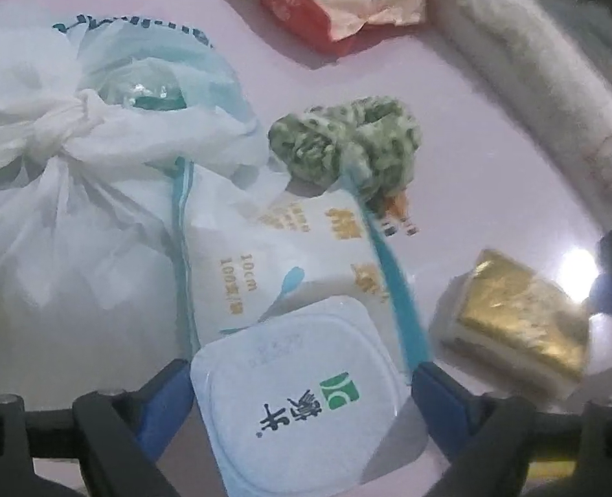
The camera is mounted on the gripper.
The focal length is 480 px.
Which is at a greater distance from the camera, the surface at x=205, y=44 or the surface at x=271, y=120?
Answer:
surface at x=271, y=120
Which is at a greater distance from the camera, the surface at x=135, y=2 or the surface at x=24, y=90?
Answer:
surface at x=135, y=2
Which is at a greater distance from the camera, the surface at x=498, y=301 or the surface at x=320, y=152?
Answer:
surface at x=320, y=152
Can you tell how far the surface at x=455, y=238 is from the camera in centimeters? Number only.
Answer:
27.3
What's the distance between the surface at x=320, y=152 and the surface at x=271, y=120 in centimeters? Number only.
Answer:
5.1
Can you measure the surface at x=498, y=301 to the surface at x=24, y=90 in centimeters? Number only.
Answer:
22.7
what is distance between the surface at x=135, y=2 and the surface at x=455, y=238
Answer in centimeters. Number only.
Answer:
32.7
